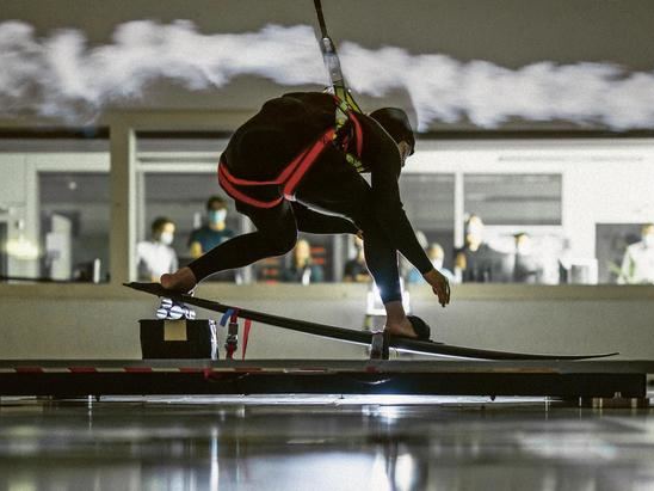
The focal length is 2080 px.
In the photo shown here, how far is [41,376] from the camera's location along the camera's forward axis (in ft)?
28.0

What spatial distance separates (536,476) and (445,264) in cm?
1237

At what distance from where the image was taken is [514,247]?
16320 millimetres

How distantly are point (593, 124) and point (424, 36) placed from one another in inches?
55.7

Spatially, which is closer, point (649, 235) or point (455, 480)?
point (455, 480)

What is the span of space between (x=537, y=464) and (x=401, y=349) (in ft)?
11.8

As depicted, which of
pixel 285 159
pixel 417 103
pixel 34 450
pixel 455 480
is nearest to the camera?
pixel 455 480

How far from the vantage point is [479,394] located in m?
8.18

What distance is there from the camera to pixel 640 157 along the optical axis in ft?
51.5

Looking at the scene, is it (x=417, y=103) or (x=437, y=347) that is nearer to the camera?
(x=437, y=347)

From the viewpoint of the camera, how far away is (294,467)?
14.0 feet

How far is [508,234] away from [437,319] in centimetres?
154

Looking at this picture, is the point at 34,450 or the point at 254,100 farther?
the point at 254,100

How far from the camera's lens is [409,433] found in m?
5.81

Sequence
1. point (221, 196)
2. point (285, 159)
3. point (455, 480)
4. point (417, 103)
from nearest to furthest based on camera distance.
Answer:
point (455, 480) → point (285, 159) → point (417, 103) → point (221, 196)

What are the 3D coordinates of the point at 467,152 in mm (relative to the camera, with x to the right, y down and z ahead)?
(1080, -717, 16025)

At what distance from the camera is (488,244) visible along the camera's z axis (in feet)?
54.0

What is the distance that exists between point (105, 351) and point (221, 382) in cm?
715

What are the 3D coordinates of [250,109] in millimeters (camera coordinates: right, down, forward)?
(-574, -1015, 15535)

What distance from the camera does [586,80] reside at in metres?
15.3

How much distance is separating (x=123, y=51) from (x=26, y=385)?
7.24 m

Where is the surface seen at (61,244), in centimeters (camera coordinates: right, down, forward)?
(-215, -1, 1684)

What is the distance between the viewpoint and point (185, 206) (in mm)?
17726
